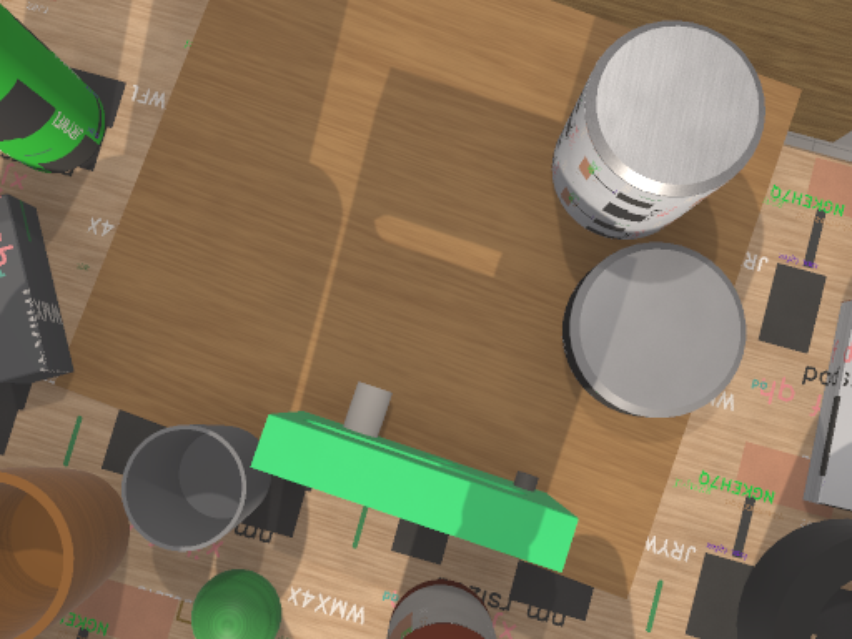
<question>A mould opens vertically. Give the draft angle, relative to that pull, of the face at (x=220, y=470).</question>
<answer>Approximately 90 degrees.</answer>
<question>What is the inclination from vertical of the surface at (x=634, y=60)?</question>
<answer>Approximately 90 degrees.</answer>
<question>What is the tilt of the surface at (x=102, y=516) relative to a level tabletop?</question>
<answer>Approximately 86 degrees.</answer>
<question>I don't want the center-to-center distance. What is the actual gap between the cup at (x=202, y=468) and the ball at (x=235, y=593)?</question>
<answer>Approximately 2.1 centimeters.</answer>
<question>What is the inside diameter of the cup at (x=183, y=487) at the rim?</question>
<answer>Approximately 4.9 centimeters.</answer>
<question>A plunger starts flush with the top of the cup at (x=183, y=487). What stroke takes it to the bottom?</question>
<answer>Approximately 7.7 centimeters.</answer>
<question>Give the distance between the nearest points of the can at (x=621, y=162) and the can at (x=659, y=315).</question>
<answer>Approximately 0.6 centimeters.</answer>
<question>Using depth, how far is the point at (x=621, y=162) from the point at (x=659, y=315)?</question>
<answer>Approximately 9.9 centimeters.</answer>
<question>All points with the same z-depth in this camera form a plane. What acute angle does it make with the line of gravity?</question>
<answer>Approximately 85 degrees.</answer>
